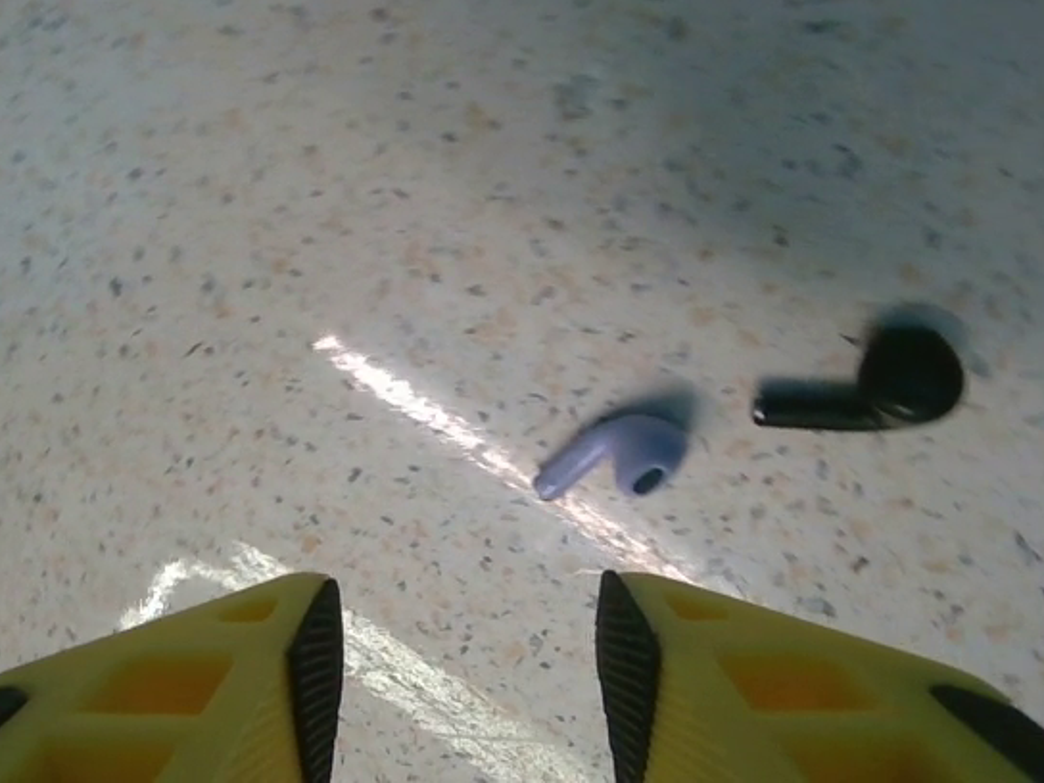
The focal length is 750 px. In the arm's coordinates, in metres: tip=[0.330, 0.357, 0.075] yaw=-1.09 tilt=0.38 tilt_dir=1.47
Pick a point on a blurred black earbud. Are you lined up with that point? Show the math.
Blurred black earbud: pixel (868, 388)
Going straight down, the gripper lands at: (566, 425)
Error right in the picture ≈ 0.051 m
Error up in the picture ≈ 0.016 m
Picture right, in the arm's axes = (cos(yaw), sin(yaw)) = (cos(-1.09), sin(-1.09)) = (0.462, -0.887)
Picture up, in the arm's axes = (-sin(yaw), cos(yaw)) = (0.887, 0.462)
Move = error right × picture right + error up × picture up = 0.051 × (0.462, -0.887) + 0.016 × (0.887, 0.462) = (0.038, -0.038) m
New position = tip + move = (0.330, 0.357) + (0.038, -0.038) = (0.368, 0.319) m
Length of the move = √(0.038² + (-0.038)²) = 0.054 m
Lined up (within 0.02 m)? 0.054 ≥ 0.02, so no
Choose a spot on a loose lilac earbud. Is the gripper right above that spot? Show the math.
Loose lilac earbud: pixel (618, 453)
Going straight down, the gripper lands at: (566, 425)
Error right in the picture ≈ 0.012 m
Error up in the picture ≈ 0.001 m
Picture right, in the arm's axes = (cos(yaw), sin(yaw)) = (cos(-1.09), sin(-1.09)) = (0.462, -0.887)
Picture up, in the arm's axes = (-sin(yaw), cos(yaw)) = (0.887, 0.462)
Move = error right × picture right + error up × picture up = 0.012 × (0.462, -0.887) + 0.001 × (0.887, 0.462) = (0.006, -0.010) m
New position = tip + move = (0.330, 0.357) + (0.006, -0.010) = (0.336, 0.347) m
Length of the move = √(0.006² + (-0.010)²) = 0.012 m
Lined up (within 0.02 m)? 0.012 < 0.02, so yes
